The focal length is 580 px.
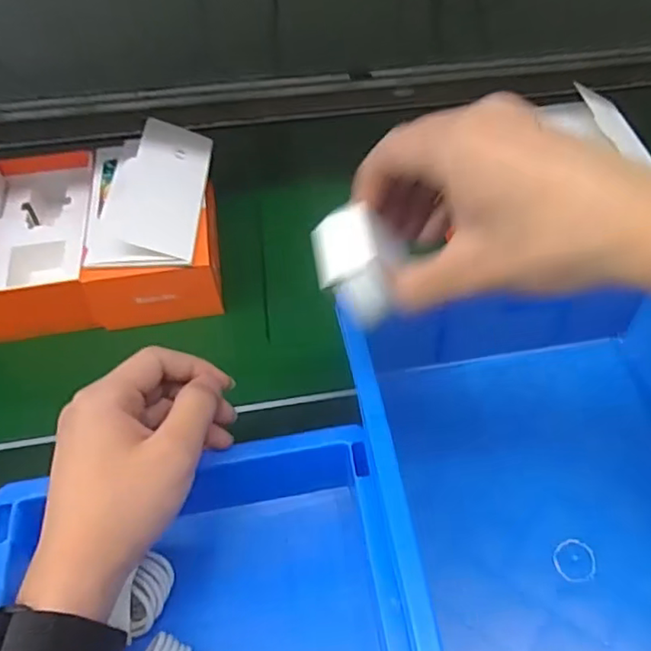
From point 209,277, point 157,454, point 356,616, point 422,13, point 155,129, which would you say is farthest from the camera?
point 422,13

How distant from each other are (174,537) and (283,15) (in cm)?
122.0

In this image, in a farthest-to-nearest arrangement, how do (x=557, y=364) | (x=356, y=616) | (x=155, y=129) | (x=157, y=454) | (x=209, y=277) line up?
(x=155, y=129), (x=209, y=277), (x=557, y=364), (x=356, y=616), (x=157, y=454)

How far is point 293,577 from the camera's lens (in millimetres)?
339

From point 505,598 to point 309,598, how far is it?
119mm

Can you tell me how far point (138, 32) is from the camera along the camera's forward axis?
4.088ft

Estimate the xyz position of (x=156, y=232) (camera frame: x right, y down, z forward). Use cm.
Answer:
(-13.0, -7.0, 48.4)

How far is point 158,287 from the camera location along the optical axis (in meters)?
0.49

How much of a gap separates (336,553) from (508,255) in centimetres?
21.5

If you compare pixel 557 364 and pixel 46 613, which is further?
pixel 557 364

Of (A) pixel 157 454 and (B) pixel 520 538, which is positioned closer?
(A) pixel 157 454

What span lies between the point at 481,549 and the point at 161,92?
0.68 m

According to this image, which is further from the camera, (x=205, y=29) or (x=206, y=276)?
(x=205, y=29)

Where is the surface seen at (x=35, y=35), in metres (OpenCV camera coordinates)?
(-0.538, -0.535, 1.233)

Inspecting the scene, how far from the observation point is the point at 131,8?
48.15 inches

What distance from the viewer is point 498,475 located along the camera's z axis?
375mm

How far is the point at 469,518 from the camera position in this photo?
0.36 metres

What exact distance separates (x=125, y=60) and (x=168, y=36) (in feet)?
0.34

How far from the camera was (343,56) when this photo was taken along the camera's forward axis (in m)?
1.28

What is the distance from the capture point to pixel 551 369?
0.43 m

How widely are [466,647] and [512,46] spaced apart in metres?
1.10

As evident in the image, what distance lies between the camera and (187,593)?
1.087ft

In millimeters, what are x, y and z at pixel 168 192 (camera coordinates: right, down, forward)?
(-128, -107, 516)
